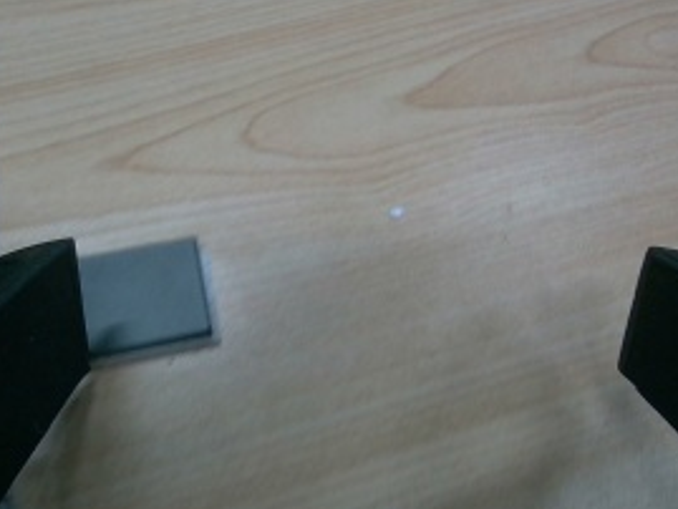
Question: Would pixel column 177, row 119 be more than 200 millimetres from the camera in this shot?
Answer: no

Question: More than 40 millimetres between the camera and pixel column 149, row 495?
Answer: yes

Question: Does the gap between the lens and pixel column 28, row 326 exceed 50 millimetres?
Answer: yes

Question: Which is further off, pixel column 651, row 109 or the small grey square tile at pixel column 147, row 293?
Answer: pixel column 651, row 109

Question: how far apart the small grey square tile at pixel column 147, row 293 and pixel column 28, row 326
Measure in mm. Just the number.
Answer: 38

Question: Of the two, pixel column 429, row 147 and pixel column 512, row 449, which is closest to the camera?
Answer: pixel column 512, row 449

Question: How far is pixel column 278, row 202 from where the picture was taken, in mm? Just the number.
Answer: 124

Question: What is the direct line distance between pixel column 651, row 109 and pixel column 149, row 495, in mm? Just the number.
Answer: 153

